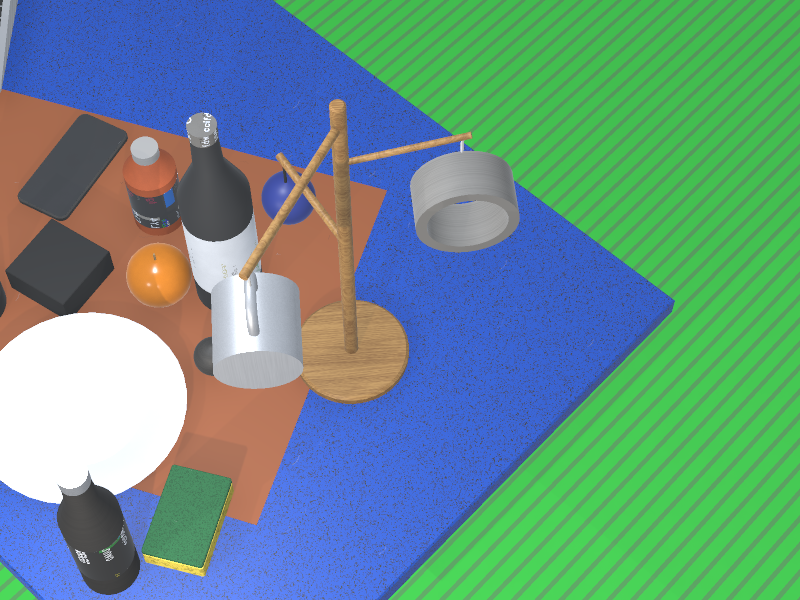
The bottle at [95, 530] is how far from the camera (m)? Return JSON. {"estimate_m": 1.52}
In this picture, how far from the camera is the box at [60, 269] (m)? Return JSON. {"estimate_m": 1.80}
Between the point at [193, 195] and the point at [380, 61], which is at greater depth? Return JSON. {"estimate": "point at [380, 61]"}
